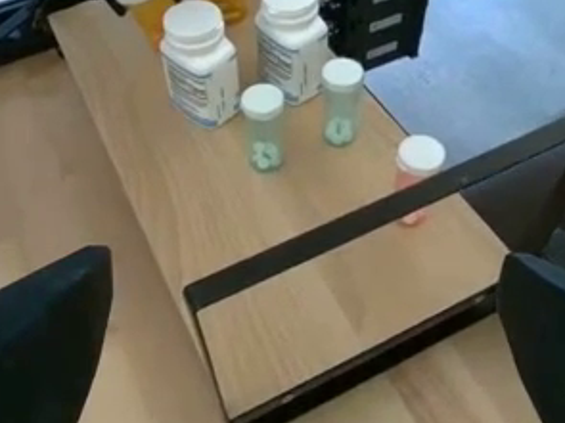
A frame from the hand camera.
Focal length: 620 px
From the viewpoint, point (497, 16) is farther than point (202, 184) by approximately 55.1 inches.
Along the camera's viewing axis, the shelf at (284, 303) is 14.6 inches out.
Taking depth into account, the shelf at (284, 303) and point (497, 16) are 67.1 inches apart.
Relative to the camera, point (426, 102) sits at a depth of 63.7 inches.
